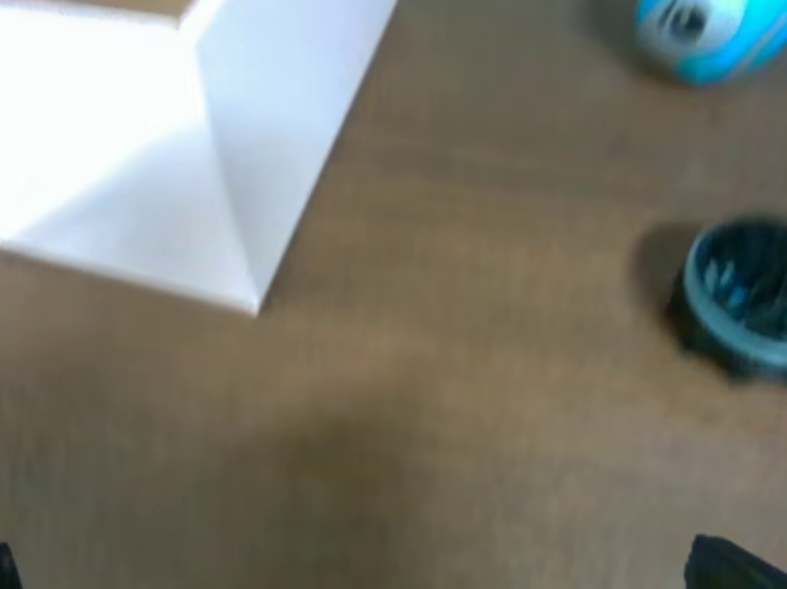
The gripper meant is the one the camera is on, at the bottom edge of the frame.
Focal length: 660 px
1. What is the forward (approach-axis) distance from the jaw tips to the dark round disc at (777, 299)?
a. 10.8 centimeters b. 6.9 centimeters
a. 10.8 centimeters
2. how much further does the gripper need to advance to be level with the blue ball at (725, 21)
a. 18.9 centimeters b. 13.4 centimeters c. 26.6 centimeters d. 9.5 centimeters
a. 18.9 centimeters
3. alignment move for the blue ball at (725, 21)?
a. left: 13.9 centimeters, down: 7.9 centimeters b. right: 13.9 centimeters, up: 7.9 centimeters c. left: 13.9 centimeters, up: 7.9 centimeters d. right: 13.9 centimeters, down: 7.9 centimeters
b. right: 13.9 centimeters, up: 7.9 centimeters
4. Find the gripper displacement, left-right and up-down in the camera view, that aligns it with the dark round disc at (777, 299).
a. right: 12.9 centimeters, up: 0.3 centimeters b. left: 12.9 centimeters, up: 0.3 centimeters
a. right: 12.9 centimeters, up: 0.3 centimeters
